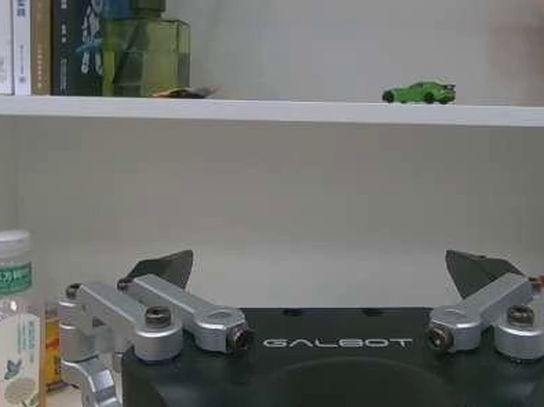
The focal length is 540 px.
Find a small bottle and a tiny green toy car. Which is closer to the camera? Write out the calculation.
Small bottle: at (10, 362), depth ≈ 53.6 cm
Tiny green toy car: at (423, 91), depth ≈ 59.1 cm
Compare the depths: 53.6 < 59.1
Closer: small bottle
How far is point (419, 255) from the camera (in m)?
0.754
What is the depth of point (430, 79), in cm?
73.7
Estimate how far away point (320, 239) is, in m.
0.754
